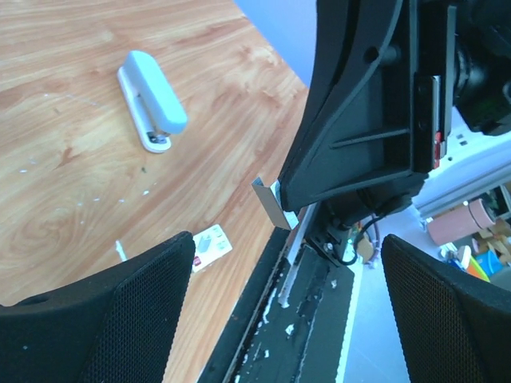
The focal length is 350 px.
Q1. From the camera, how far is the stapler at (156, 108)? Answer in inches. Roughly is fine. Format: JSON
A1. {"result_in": 13}

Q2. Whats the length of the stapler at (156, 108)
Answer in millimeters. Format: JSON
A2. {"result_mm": 101}

